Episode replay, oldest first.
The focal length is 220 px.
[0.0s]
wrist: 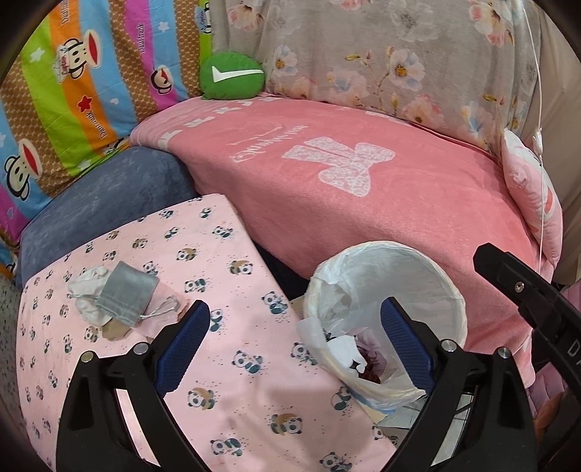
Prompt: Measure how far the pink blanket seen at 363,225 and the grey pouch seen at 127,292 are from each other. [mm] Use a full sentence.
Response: From the pink blanket seen at 363,225 to the grey pouch seen at 127,292 it is 398 mm.

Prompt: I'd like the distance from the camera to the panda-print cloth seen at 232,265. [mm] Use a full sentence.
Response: Looking through the camera, the panda-print cloth seen at 232,265 is about 333 mm away.

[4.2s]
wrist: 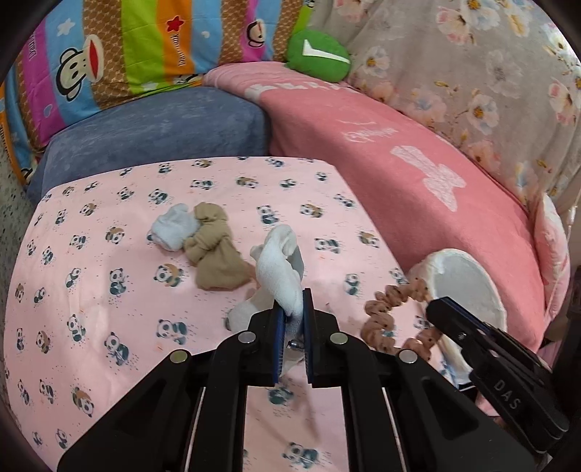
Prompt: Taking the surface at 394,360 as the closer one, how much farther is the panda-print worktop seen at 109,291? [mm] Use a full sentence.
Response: Along the depth axis, the panda-print worktop seen at 109,291 lies beyond the surface at 394,360 by 126 mm.

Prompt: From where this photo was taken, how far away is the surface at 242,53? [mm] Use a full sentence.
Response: The camera sees the surface at 242,53 at a depth of 717 mm.

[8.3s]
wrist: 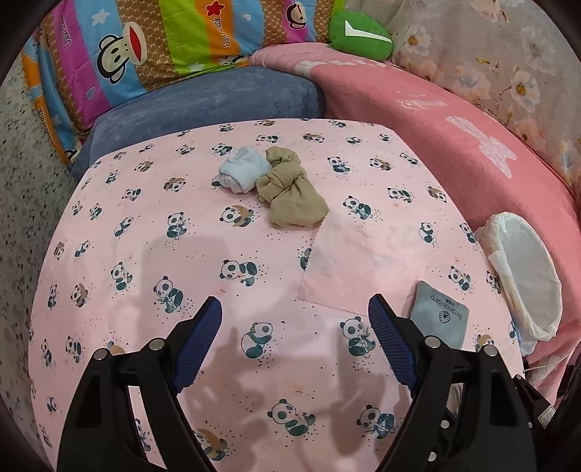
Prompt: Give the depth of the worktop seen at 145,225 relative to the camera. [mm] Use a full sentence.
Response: The worktop seen at 145,225 sits 226 mm from the camera.

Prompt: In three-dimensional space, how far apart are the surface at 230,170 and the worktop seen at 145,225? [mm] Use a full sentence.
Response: The distance separating the surface at 230,170 and the worktop seen at 145,225 is roughly 125 mm.

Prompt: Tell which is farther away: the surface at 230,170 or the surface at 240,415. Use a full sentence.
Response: Between the surface at 230,170 and the surface at 240,415, the object deeper in the scene is the surface at 230,170.

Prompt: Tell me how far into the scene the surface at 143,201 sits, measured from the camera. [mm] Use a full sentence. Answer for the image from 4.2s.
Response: The z-distance from the camera to the surface at 143,201 is 284 mm.

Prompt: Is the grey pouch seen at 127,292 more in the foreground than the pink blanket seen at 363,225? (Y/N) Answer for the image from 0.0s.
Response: Y

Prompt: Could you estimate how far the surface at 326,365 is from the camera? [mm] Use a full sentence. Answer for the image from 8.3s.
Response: The distance between the camera and the surface at 326,365 comes out to 159 mm.

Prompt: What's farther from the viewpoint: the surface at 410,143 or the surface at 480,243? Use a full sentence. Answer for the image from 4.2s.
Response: Of the surface at 410,143 and the surface at 480,243, the camera is farther from the surface at 410,143.

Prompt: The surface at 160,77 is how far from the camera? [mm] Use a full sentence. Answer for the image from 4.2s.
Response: Along the camera's viewing axis, the surface at 160,77 is 554 mm out.

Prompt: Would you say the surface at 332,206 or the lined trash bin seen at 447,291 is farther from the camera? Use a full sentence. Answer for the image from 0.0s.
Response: Between the lined trash bin seen at 447,291 and the surface at 332,206, the one that lies farther from the camera is the surface at 332,206.

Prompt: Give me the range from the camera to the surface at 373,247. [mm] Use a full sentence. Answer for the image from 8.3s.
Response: Along the camera's viewing axis, the surface at 373,247 is 227 mm out.

